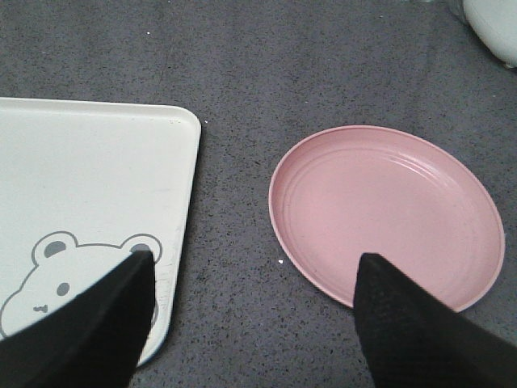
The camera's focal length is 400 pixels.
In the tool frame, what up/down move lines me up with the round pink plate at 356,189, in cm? 7.4 centimetres down
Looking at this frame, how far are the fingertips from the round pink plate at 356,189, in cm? 27.9 centimetres
